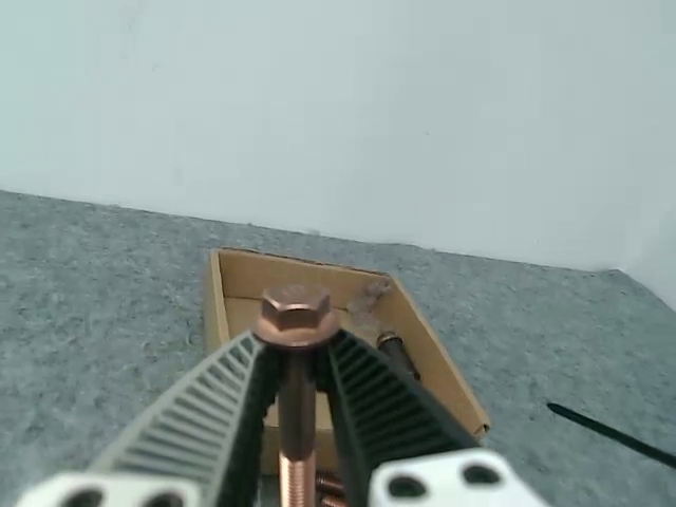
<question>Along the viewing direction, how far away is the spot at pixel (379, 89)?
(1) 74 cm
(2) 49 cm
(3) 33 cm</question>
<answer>(2)</answer>
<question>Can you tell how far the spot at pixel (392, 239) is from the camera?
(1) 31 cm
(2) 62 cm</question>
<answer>(2)</answer>
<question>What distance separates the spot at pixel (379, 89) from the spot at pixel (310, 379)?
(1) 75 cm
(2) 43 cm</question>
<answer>(2)</answer>
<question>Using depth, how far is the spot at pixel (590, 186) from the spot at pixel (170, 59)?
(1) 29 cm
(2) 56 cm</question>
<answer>(2)</answer>
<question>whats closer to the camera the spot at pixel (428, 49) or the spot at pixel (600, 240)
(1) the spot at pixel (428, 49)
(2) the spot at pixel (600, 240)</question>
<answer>(1)</answer>
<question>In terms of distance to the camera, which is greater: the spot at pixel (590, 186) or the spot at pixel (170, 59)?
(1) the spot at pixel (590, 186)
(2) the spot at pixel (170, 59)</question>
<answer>(1)</answer>
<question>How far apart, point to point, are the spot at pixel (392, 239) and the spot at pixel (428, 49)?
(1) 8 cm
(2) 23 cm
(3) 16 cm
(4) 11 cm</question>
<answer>(2)</answer>
